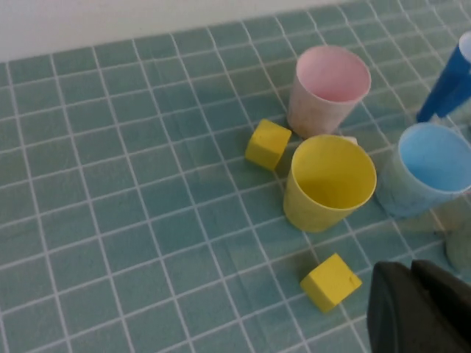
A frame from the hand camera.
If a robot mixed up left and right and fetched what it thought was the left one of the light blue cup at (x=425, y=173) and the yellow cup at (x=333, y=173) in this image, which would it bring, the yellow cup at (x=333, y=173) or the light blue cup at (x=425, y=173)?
the light blue cup

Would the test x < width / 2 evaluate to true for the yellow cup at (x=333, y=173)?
no

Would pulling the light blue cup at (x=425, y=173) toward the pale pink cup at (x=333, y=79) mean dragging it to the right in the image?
no

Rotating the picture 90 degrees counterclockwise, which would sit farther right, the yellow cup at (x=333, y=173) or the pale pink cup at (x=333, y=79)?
the yellow cup

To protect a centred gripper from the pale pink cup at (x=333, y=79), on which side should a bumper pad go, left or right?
right

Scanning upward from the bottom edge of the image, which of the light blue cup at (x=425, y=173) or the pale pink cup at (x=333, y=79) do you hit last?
the pale pink cup

